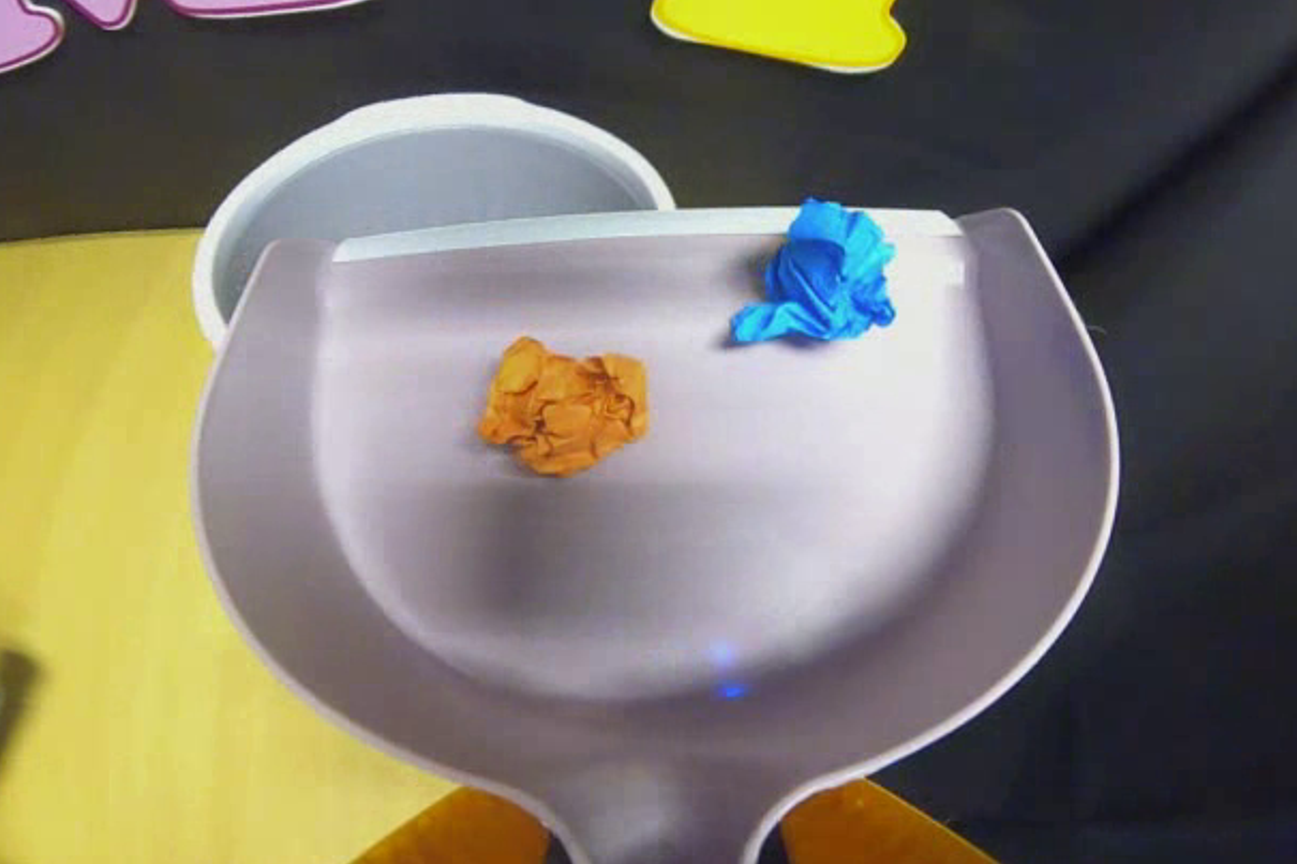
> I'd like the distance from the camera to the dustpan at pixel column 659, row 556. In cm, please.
16.0 cm.
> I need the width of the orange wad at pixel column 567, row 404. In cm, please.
4.1 cm.
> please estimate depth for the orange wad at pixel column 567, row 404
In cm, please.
16.0 cm.
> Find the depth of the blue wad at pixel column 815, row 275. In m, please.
0.166 m.
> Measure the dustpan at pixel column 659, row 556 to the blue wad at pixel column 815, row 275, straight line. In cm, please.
8.8 cm.
